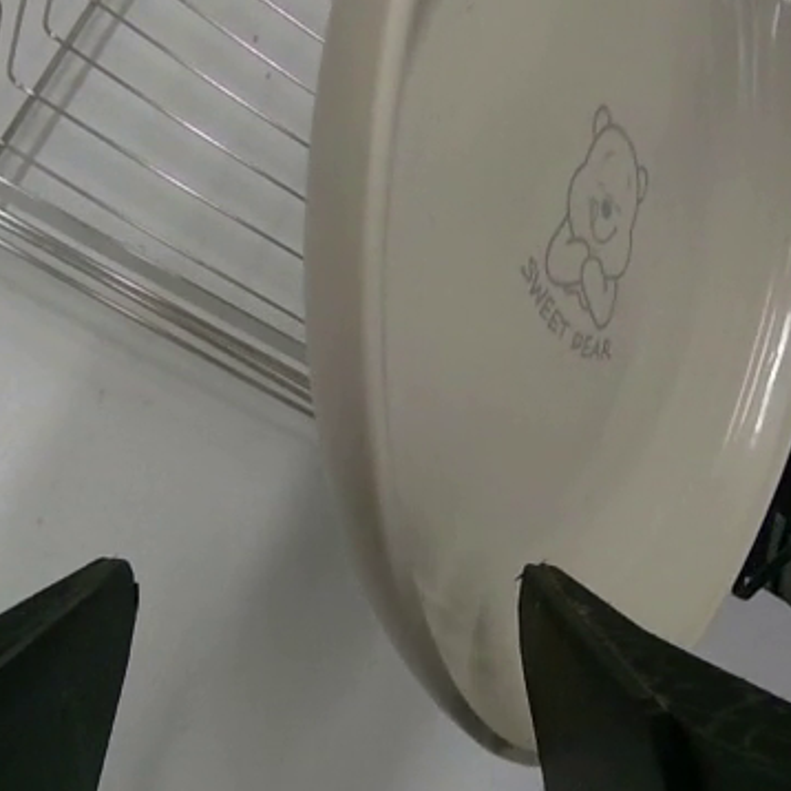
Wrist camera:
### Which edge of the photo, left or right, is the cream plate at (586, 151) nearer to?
right

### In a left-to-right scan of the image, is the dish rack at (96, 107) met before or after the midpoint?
before

